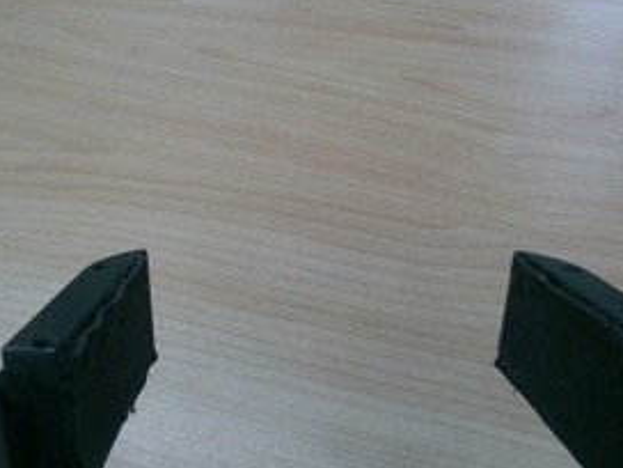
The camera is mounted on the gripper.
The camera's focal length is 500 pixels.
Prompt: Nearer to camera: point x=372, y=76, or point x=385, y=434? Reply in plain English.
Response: Looks like point x=385, y=434.

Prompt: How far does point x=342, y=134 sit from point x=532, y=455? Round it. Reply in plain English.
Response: The distance is about 6in.

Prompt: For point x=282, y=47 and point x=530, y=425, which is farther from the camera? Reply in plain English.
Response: Point x=282, y=47 is farther.

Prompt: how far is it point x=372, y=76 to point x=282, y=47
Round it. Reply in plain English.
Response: It's about 2in.

